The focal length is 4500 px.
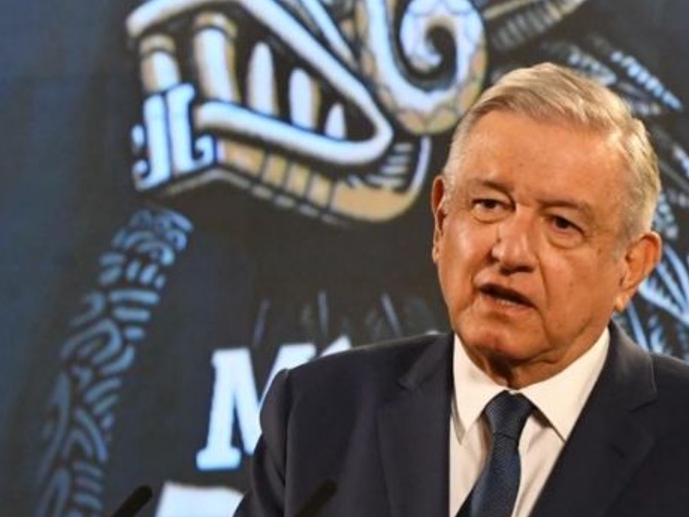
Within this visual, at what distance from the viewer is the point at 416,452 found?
553cm

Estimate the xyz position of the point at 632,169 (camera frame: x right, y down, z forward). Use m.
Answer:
(0.35, -0.11, 5.50)

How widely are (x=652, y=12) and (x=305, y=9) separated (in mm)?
787

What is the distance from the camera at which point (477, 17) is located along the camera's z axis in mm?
8704

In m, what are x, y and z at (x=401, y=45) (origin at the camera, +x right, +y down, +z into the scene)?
(0.11, -0.42, 8.82)

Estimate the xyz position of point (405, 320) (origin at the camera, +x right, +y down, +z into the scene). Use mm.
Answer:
(119, 121, 8759)

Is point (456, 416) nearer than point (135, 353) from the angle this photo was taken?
Yes

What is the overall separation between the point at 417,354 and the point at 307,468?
281 mm

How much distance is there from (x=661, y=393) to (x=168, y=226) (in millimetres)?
3517

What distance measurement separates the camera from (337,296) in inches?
348

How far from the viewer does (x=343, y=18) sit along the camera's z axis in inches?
352

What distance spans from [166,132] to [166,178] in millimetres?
95

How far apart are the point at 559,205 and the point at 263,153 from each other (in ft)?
11.9

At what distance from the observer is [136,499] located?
4670 millimetres

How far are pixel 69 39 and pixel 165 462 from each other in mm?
946

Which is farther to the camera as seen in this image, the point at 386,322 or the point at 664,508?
the point at 386,322

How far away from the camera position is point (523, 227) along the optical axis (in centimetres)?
538

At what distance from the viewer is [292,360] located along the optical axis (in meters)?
8.80

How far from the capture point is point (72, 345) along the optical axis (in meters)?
9.07

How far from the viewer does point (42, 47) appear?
9285mm

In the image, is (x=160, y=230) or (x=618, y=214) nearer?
(x=618, y=214)
